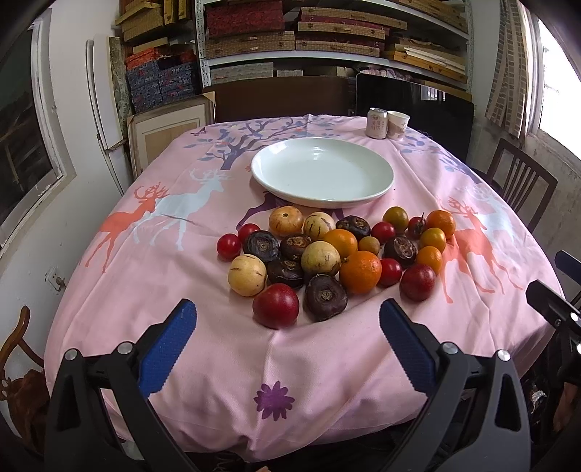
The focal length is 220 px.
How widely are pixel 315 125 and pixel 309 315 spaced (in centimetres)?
63.2

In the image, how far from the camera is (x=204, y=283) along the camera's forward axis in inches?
9.21

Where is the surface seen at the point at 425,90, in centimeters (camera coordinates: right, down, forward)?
(88.9, -95.3, 99.0)

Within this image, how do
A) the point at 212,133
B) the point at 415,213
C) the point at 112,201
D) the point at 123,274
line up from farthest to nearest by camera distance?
the point at 112,201 > the point at 212,133 > the point at 415,213 > the point at 123,274

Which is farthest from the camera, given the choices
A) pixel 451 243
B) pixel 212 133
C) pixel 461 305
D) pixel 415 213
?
pixel 212 133

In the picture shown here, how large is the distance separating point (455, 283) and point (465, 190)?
299mm

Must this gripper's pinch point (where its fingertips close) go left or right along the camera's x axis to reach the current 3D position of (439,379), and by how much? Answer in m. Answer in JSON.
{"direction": "right", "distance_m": 0.052}

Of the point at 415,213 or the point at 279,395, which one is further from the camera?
the point at 415,213

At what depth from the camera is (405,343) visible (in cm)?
7.8

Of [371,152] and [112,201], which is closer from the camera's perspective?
[371,152]

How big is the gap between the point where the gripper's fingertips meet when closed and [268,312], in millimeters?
59

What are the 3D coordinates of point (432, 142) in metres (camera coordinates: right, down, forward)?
(0.474, -0.318, 0.568)

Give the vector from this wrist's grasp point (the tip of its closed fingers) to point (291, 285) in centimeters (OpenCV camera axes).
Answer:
(0.4, 1.1, 8.4)

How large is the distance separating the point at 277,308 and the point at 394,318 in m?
0.109

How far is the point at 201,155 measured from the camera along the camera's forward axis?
0.511 m

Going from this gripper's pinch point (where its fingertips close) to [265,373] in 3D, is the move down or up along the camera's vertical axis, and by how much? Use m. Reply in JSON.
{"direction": "down", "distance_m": 0.069}

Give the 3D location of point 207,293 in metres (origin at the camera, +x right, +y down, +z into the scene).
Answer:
(-0.086, 0.058, 0.225)

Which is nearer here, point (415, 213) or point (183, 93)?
point (415, 213)

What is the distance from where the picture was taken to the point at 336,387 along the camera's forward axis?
0.463 ft

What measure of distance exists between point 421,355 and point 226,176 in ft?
1.383

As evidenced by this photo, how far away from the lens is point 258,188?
37.5 centimetres

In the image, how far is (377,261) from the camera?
20.7cm

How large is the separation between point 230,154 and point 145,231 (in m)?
0.300

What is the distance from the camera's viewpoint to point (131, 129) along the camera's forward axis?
1.105 m

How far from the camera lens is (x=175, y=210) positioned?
33.7 cm

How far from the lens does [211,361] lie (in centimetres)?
16.5

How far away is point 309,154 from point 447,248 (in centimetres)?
33.2
